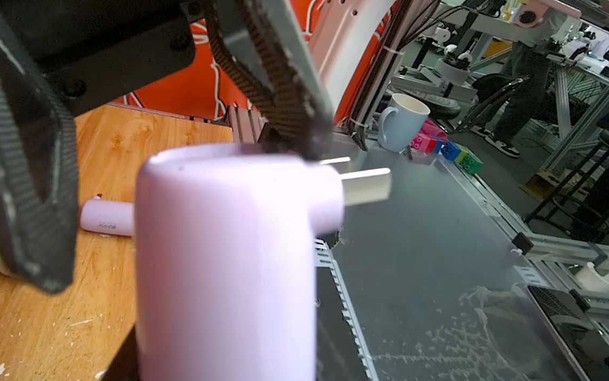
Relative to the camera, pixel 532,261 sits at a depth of 28.4 in.
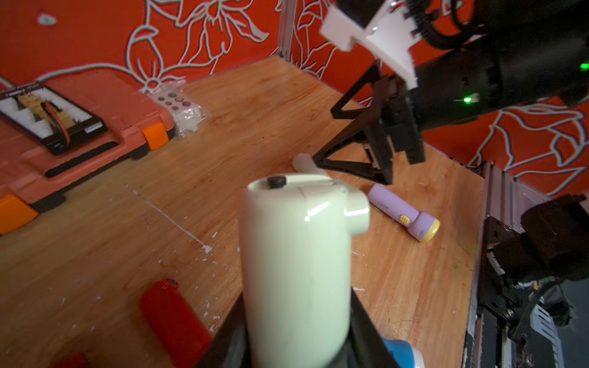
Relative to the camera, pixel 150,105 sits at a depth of 14.1 in.
